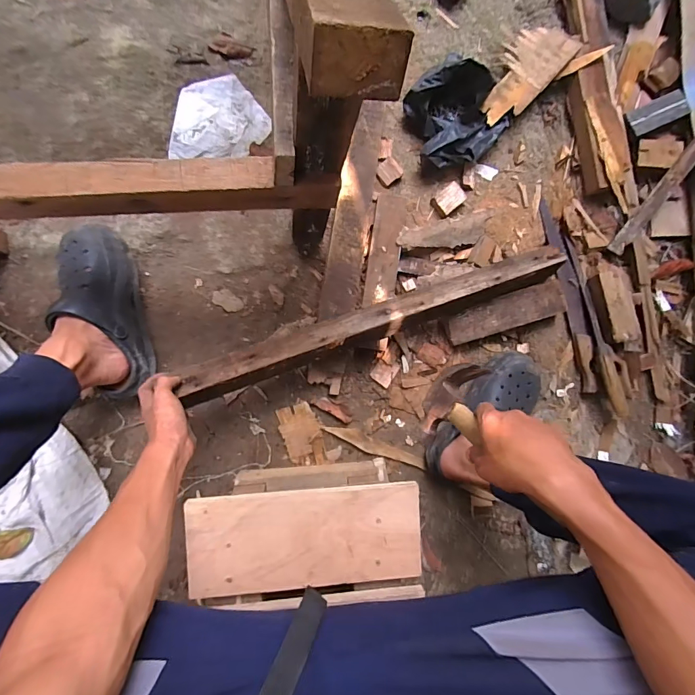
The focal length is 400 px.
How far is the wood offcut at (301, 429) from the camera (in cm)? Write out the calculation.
Edge pixels: (294, 404), (316, 464)
True size ≈ 11.8 cm
Apparent size = √((316 − 294)² + (464 − 404)²) = 64 px
Distance = focal length × true size ÷ apparent size = 400 × 11.8 ÷ 64 = 73.8 cm
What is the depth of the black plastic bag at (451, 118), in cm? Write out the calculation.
Edge pixels: (431, 68), (477, 162)
True size ≈ 19.4 cm
Apparent size = √((477 − 431)² + (162 − 68)²) = 105 px
Distance = focal length × true size ÷ apparent size = 400 × 19.4 ÷ 105 = 73.9 cm
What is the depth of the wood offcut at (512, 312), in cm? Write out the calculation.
Edge pixels: (447, 335), (562, 293)
True size ≈ 23.3 cm
Apparent size = √((562 − 447)² + (335 − 293)²) = 122 px
Distance = focal length × true size ÷ apparent size = 400 × 23.3 ÷ 122 = 76.4 cm
